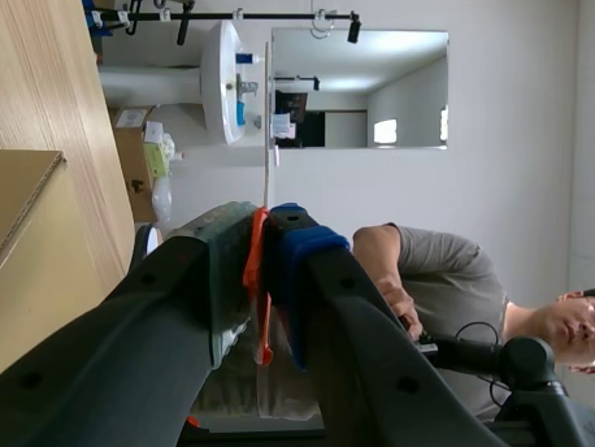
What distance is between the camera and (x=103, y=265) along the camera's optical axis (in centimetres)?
53.6

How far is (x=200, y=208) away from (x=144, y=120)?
1.734ft

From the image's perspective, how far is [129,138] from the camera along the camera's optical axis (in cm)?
202.3

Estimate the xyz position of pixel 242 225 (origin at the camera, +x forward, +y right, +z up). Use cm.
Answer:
(11.1, -1.2, 0.0)

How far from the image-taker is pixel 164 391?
0.084m

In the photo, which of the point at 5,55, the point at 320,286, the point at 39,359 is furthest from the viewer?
the point at 5,55

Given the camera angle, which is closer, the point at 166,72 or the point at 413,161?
the point at 166,72

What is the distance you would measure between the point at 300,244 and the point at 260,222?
0.019 m

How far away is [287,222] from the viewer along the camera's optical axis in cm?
10.8

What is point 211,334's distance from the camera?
0.102m

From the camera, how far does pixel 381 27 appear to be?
2.411m

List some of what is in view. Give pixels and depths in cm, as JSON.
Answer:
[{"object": "person", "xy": [457, 294], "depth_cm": 106.5}]

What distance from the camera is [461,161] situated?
2528mm

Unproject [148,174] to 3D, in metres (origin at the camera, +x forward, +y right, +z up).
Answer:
(2.145, -0.624, 0.206)

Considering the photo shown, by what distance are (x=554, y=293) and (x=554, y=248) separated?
0.786ft

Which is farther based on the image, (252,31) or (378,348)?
(252,31)

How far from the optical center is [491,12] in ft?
7.860

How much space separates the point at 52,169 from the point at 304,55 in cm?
243.8
